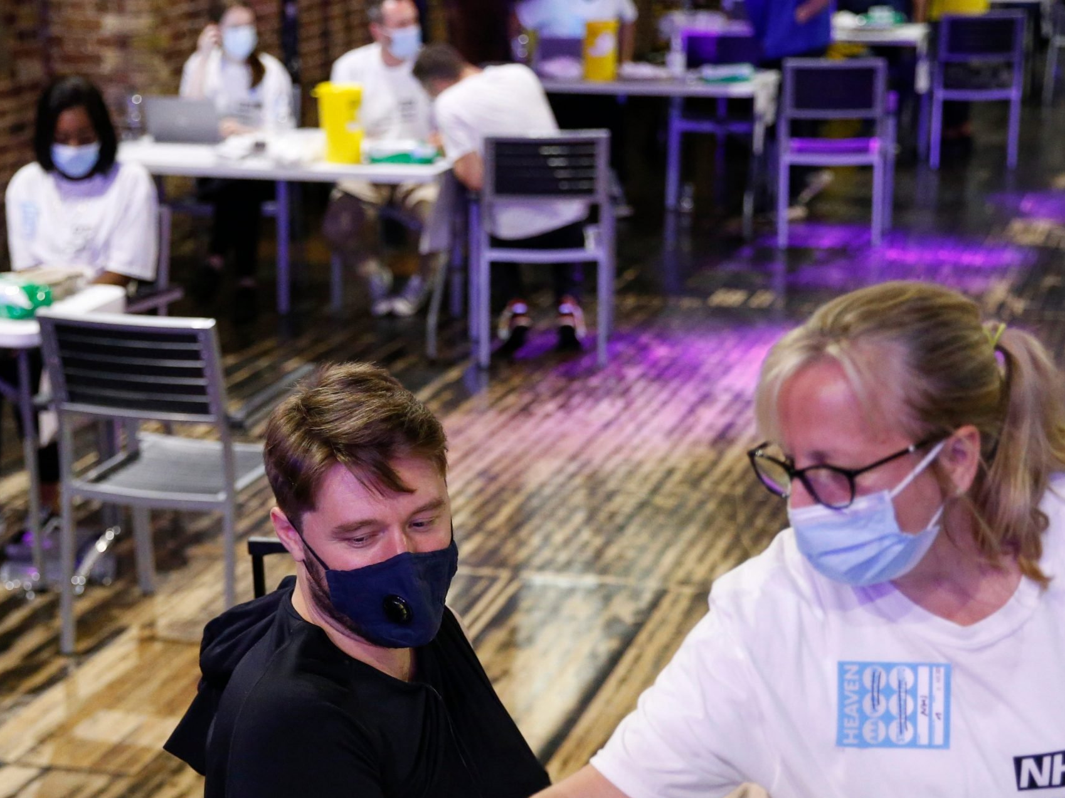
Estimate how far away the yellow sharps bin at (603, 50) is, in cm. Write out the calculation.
Edge pixels: (601, 20), (599, 81)
Physical size ≈ 31.5 cm
Size in pixels = √((601 − 599)² + (81 − 20)²) = 61 px
Focal length ≈ 1680 px
Depth = focal length × physical size / size in pixels = 1680 × 31.5 / 61 = 867.5 cm
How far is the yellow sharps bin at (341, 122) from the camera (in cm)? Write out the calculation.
Edge pixels: (337, 83), (339, 163)
Physical size ≈ 31.8 cm
Size in pixels = √((339 − 337)² + (163 − 83)²) = 80 px
Depth = focal length × physical size / size in pixels = 1680 × 31.8 / 80 = 667.8 cm
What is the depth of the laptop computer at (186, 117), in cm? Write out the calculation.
Edge pixels: (143, 118), (220, 121)
Physical size ≈ 32.6 cm
Size in pixels = √((220 − 143)² + (121 − 118)²) = 77 px
Depth = focal length × physical size / size in pixels = 1680 × 32.6 / 77 = 711.3 cm
